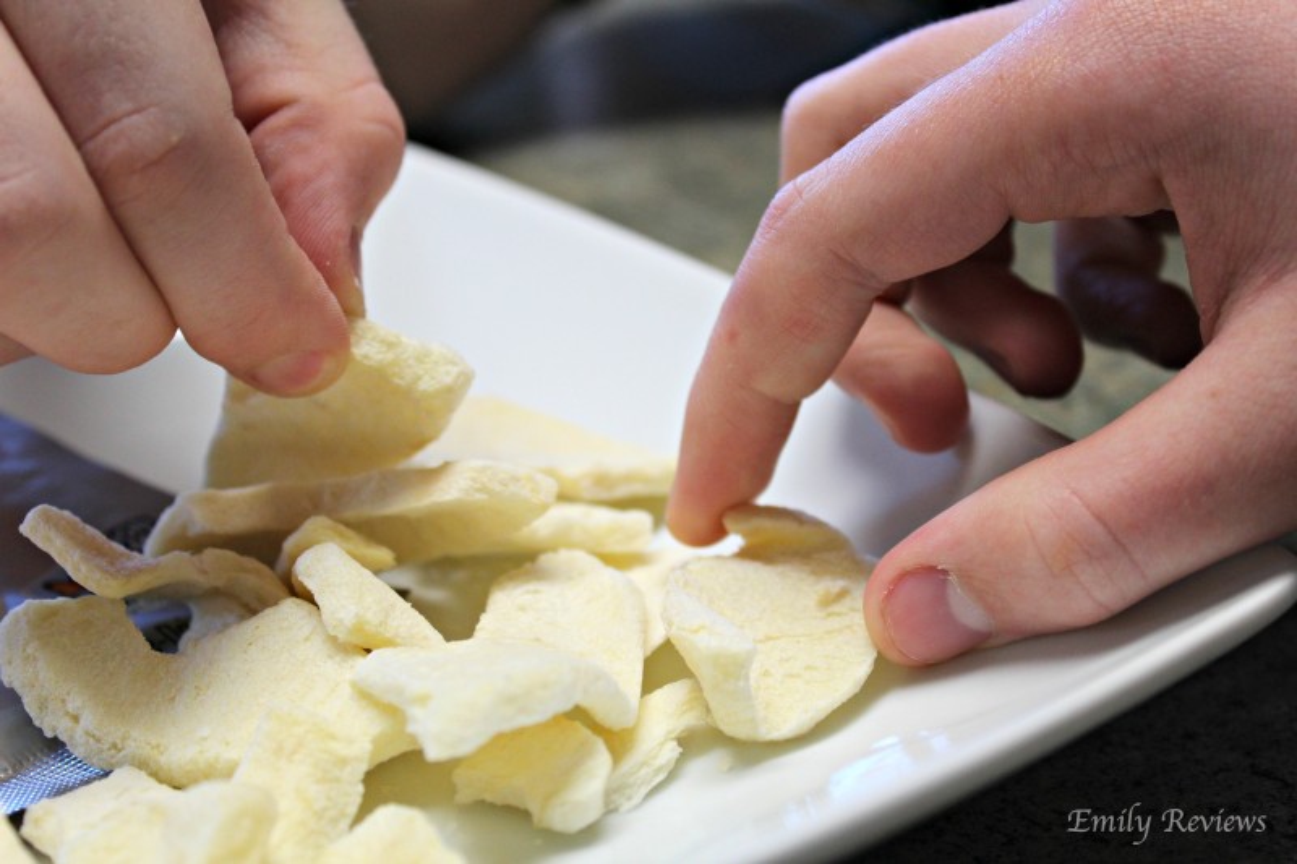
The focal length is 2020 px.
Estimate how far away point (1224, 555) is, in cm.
23.0
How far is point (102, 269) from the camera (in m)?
0.23
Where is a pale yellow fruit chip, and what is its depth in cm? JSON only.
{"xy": [367, 511], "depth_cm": 26.1}
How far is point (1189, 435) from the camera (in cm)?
22.3
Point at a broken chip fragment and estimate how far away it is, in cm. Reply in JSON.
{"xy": [772, 624], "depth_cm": 24.9}
